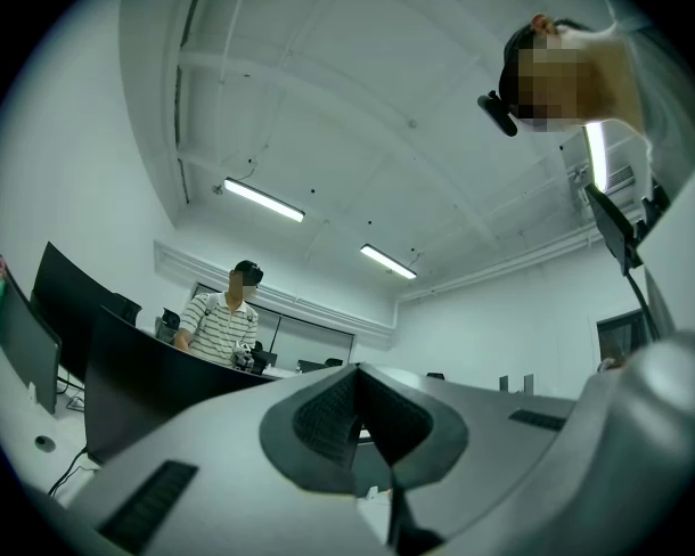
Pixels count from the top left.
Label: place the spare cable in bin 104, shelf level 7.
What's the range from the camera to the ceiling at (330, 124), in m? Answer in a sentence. The estimated depth of the ceiling at (330, 124) from the camera is 1.68 m.
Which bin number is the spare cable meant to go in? The spare cable should go in bin 104.
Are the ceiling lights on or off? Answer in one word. On
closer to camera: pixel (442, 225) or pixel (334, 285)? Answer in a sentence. When pixel (442, 225) and pixel (334, 285) are compared by distance to the camera, the closer is pixel (442, 225).
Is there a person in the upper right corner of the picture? Yes, a person is leaning in at the upper right.
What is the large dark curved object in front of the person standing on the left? It looks like a curved computer monitor.
